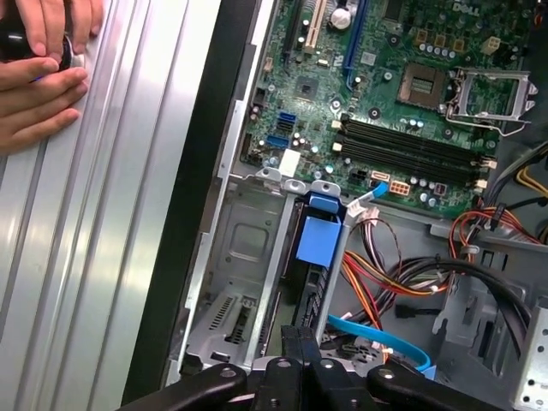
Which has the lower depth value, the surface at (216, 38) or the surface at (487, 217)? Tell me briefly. the surface at (216, 38)
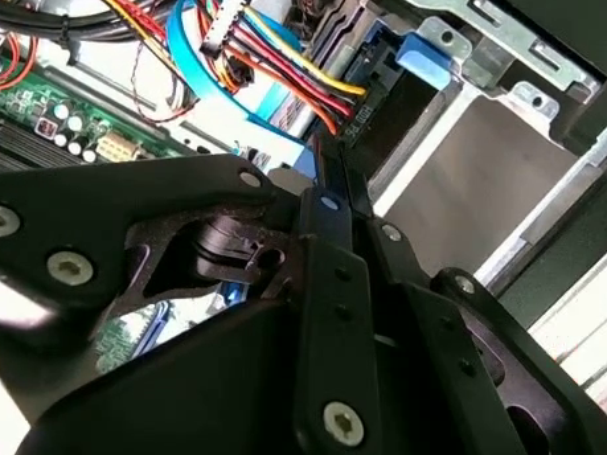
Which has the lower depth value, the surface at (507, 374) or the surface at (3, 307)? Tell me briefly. the surface at (3, 307)
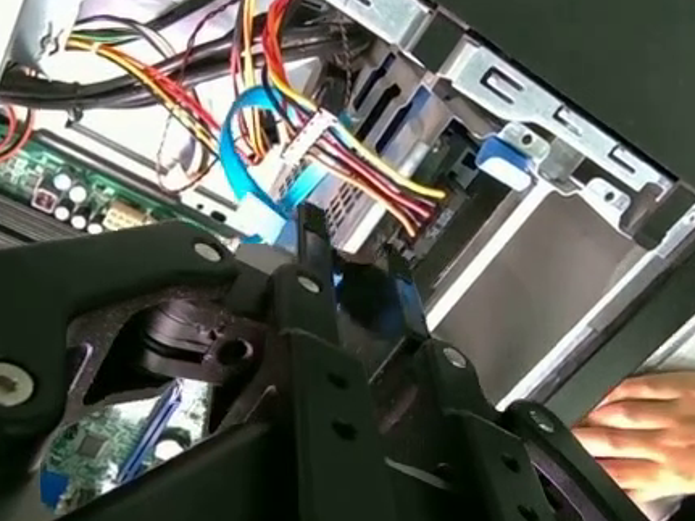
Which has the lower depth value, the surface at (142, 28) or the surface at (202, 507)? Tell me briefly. the surface at (202, 507)
